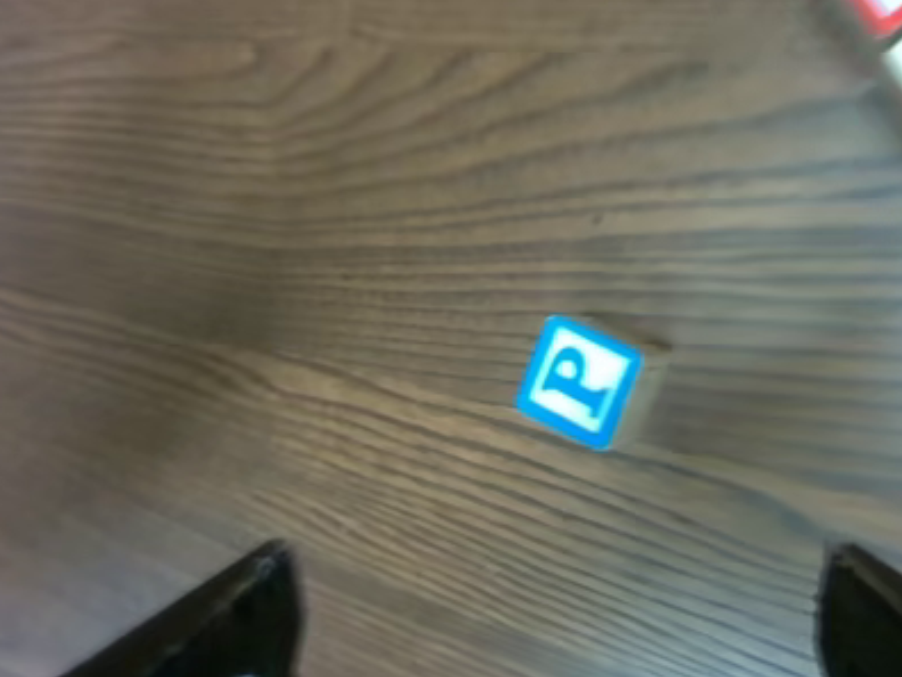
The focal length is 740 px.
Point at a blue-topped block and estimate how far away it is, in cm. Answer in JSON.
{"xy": [595, 372], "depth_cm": 20.4}
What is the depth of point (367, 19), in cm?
27.7
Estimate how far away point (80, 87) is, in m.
0.340
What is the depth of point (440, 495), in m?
0.257
